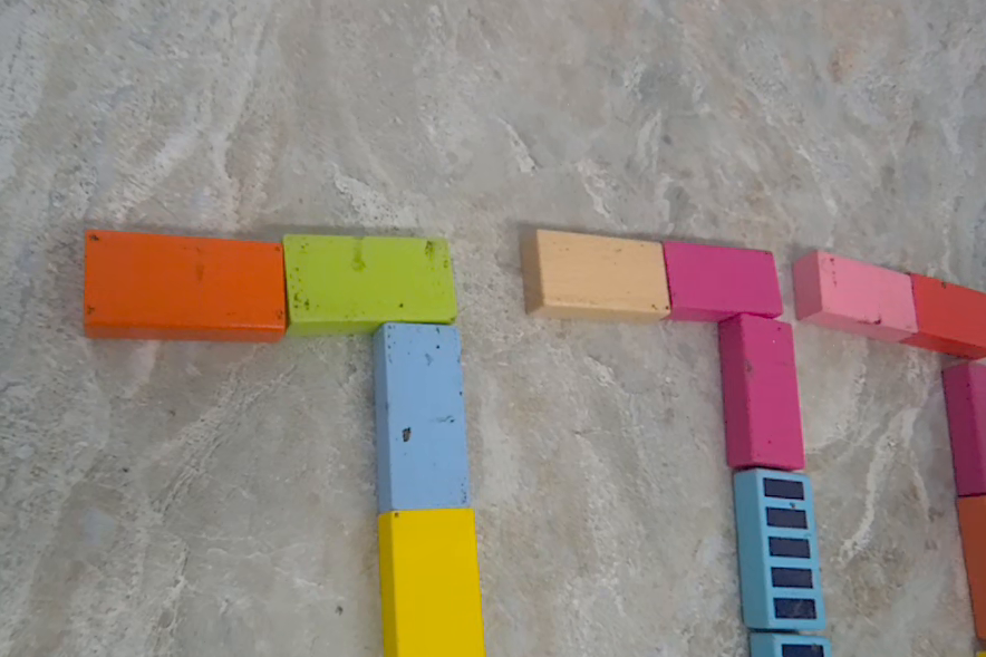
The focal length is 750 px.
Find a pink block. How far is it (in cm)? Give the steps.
Position in the image: (759, 377)
Opposite edges: (756, 316), (766, 468)
Span in pixels = √((766 − 756)² + (468 − 316)²) = 152 px
Actual span ≈ 6.0 cm
Depth = focal length × actual span ÷ span in pixels = 750 × 6.0 ÷ 152 = 29.6 cm
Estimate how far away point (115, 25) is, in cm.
26.5
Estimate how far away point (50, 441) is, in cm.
22.7
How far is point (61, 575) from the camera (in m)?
0.220
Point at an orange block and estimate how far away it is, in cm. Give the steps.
Position in the image: (164, 284)
Opposite edges: (85, 284), (284, 288)
Span in pixels = √((284 − 85)² + (288 − 284)²) = 199 px
Actual span ≈ 6.0 cm
Depth = focal length × actual span ÷ span in pixels = 750 × 6.0 ÷ 199 = 22.6 cm
